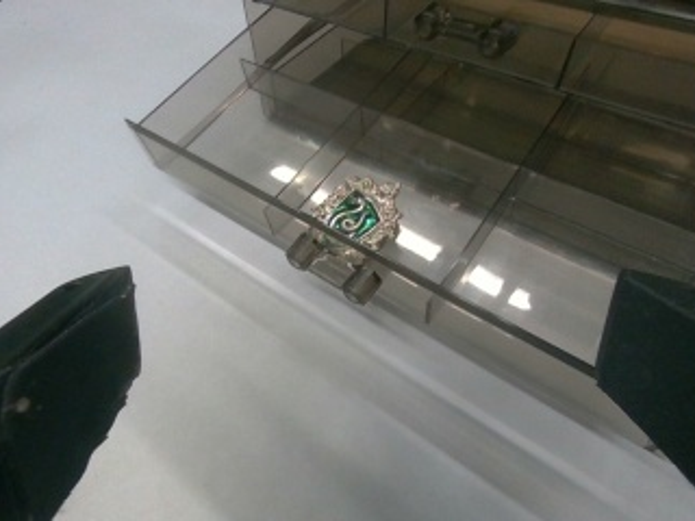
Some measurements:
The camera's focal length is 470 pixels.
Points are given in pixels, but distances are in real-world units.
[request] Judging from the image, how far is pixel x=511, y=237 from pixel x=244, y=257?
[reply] 12.4 centimeters
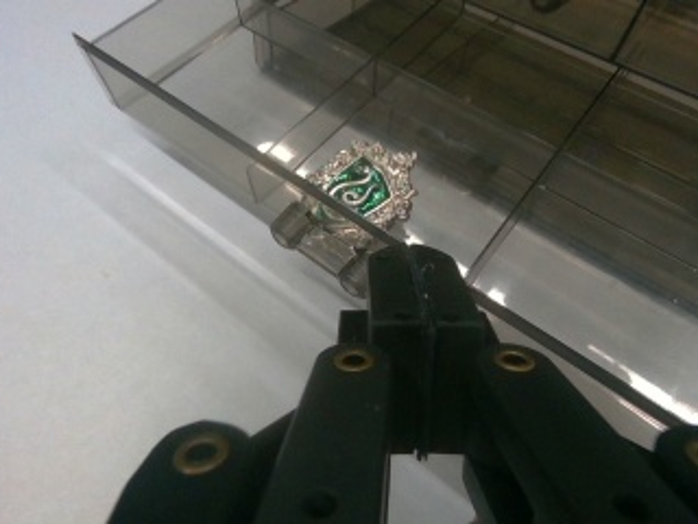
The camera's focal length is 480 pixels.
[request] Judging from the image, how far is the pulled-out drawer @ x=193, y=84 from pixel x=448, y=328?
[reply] 21.0 centimeters
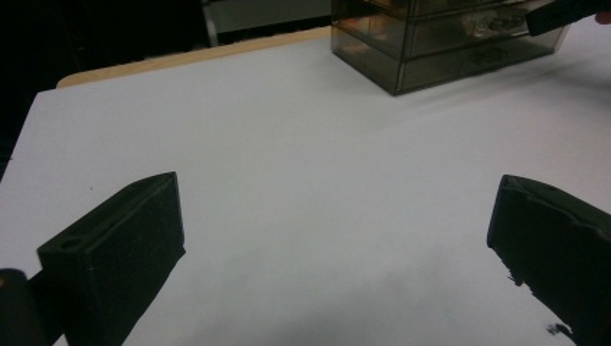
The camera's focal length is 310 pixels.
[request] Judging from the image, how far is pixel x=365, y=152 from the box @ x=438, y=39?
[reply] 13.5 centimeters
